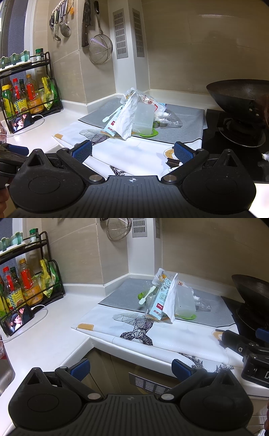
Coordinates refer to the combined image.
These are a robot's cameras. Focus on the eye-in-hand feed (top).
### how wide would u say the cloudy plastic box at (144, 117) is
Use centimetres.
6 cm

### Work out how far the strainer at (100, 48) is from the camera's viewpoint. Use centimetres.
54 cm

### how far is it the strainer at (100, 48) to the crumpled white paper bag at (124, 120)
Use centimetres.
40 cm

